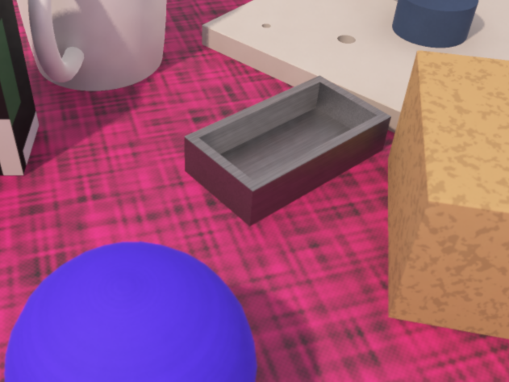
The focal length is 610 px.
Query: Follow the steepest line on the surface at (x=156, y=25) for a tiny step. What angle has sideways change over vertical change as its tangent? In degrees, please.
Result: 4
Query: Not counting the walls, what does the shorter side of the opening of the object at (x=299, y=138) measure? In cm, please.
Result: 3.6
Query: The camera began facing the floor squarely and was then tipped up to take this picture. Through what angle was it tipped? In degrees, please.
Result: 49
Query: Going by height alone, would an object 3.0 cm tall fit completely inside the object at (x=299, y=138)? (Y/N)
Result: N
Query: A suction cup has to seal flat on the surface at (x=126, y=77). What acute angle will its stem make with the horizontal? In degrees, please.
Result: 8
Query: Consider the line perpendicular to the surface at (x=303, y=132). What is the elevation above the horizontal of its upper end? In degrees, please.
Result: 90
